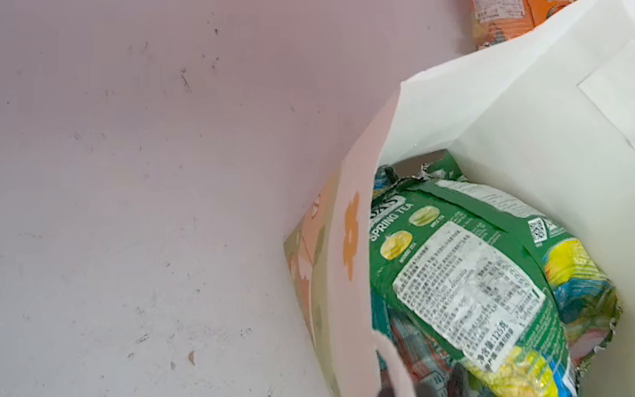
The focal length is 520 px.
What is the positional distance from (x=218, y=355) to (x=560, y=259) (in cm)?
24.2

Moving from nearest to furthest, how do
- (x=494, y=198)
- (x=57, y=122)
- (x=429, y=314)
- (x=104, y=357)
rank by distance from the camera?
(x=429, y=314), (x=494, y=198), (x=104, y=357), (x=57, y=122)

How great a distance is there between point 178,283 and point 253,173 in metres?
0.092

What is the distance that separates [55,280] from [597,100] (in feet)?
1.202

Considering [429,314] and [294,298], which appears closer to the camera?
[429,314]

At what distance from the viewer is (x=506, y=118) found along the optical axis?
26.4 cm

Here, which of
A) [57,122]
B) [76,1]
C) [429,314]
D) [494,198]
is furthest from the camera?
[76,1]

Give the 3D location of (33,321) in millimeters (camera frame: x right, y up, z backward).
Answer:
(-183, -72, -397)

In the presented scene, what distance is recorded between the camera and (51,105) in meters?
0.436

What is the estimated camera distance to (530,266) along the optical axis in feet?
0.854

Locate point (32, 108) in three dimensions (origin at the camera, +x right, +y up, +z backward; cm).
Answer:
(-21.3, 6.8, -43.4)

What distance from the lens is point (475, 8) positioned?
1.490 ft

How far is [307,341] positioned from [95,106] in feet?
0.778

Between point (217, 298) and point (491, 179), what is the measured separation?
216 millimetres

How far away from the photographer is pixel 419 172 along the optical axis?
0.315 m

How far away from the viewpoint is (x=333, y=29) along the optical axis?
47.2 cm

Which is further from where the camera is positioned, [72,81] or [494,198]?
[72,81]

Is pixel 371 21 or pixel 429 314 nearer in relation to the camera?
pixel 429 314

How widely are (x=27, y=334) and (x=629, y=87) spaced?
1.289 feet

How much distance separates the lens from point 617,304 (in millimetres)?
279

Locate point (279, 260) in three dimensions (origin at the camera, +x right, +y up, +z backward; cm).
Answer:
(-2.4, -4.1, -41.6)

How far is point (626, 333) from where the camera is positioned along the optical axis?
0.918ft

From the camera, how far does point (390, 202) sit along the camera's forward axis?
30.2cm
